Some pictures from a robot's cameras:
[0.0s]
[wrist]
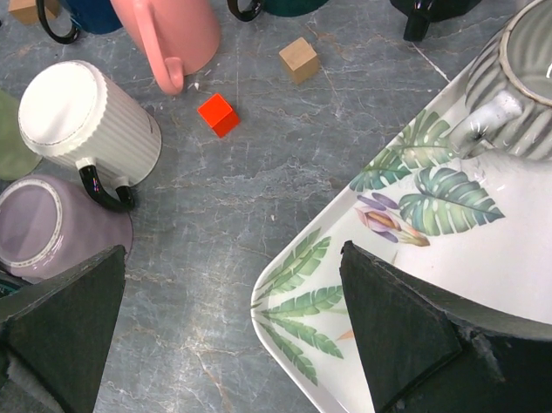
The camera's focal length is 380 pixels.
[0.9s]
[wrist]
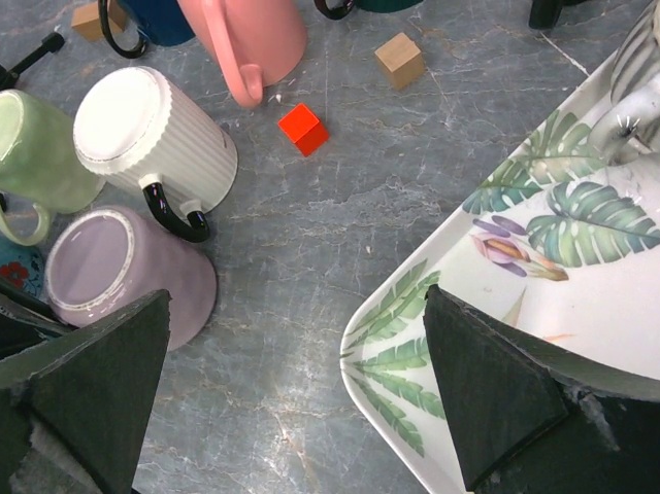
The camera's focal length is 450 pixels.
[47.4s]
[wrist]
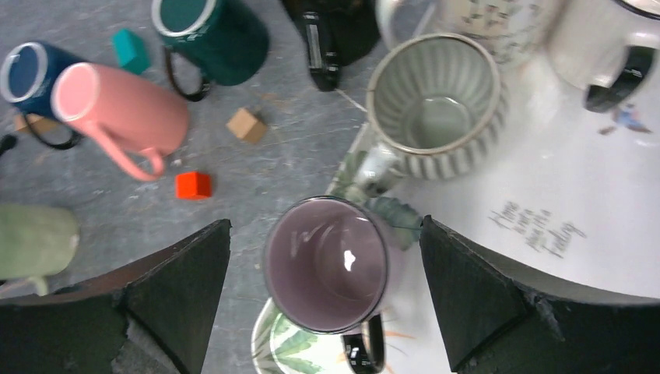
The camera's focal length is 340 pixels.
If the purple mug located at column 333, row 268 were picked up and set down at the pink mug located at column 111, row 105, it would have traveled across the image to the left.
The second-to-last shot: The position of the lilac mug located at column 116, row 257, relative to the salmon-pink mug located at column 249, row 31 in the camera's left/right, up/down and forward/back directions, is 8.0 cm to the left, 17.0 cm down and 4.9 cm back.
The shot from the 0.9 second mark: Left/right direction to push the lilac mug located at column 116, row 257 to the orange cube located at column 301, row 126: right.
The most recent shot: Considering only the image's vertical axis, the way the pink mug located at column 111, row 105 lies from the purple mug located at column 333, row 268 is up.
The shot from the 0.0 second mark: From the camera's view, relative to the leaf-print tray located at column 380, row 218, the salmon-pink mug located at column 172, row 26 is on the left.
